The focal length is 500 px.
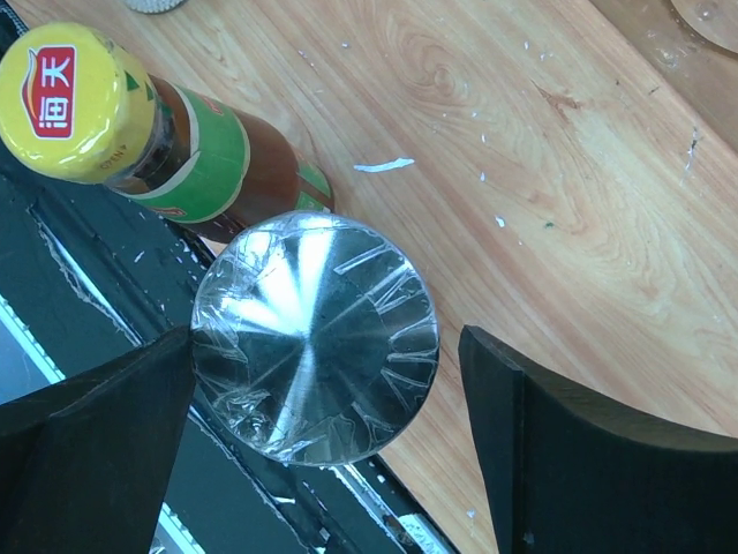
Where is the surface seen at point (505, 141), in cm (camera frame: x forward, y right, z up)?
(27.3, 7.4, 7.4)

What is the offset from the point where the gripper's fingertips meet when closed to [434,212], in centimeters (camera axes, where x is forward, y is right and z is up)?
(13.0, 4.8, 5.4)

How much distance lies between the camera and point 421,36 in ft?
0.909

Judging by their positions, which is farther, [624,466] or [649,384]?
[649,384]

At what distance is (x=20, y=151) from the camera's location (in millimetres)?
101

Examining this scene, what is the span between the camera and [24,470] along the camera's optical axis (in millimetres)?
68

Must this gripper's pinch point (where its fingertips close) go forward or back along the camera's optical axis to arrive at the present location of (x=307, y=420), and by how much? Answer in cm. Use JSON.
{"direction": "back", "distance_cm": 2.0}

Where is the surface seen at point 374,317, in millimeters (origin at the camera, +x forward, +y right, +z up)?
(127, 1, -10)

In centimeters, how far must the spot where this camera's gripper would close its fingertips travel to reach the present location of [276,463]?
17.8

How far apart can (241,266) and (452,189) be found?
17.3cm

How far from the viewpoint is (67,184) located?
0.305 meters

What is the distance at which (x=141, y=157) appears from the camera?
0.112 m

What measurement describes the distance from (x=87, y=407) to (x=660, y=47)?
304 mm

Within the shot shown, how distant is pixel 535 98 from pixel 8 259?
13.19 inches

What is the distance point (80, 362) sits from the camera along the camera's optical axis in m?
0.304

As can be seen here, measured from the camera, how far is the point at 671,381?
26.7cm

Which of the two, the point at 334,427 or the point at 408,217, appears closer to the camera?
the point at 334,427

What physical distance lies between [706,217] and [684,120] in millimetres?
52

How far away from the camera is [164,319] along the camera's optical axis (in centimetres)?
29.9

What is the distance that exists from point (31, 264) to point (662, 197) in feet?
1.223

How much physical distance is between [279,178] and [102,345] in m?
0.195

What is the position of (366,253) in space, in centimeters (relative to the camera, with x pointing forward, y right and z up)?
(12.8, -0.1, 0.6)

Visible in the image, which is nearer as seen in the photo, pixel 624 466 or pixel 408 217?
pixel 624 466

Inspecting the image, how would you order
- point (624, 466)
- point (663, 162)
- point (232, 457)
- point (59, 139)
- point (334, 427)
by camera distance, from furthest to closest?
point (232, 457), point (663, 162), point (334, 427), point (59, 139), point (624, 466)

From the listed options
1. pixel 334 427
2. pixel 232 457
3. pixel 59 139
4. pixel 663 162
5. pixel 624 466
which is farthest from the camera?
pixel 232 457

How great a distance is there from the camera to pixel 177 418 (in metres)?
0.130

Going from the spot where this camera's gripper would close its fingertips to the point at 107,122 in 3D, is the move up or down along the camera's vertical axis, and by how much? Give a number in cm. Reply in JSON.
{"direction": "up", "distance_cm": 5.0}
